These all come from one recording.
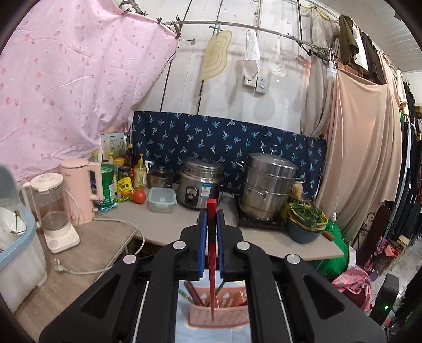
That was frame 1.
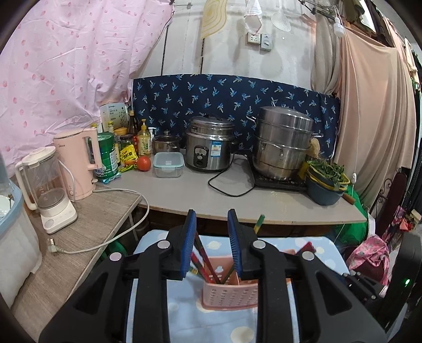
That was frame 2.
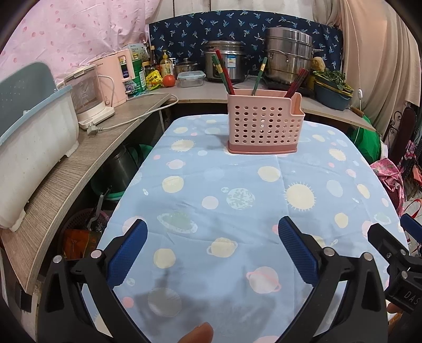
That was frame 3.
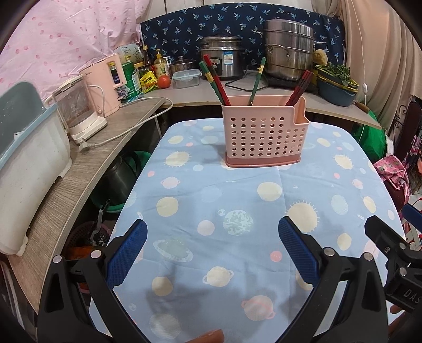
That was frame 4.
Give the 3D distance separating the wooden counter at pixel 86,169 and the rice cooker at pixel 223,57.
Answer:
77.2 cm.
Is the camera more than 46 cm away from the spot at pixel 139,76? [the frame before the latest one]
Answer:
Yes.
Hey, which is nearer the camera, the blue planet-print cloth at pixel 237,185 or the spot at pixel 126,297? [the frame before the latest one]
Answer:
The spot at pixel 126,297.
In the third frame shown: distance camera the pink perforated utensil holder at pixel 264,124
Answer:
33.8 cm.
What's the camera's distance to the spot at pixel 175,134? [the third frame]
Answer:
48.4 cm.
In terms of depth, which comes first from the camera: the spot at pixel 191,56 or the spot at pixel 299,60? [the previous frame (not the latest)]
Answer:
The spot at pixel 299,60.
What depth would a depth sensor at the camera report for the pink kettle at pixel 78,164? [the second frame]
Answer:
42.9 cm.
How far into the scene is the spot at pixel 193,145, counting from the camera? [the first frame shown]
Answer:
108.5 cm.
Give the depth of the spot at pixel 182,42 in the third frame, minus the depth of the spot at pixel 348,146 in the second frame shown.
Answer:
13.1 cm.
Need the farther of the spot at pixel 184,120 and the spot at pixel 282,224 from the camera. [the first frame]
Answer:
The spot at pixel 184,120.
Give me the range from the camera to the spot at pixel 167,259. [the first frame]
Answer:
6.7 cm.
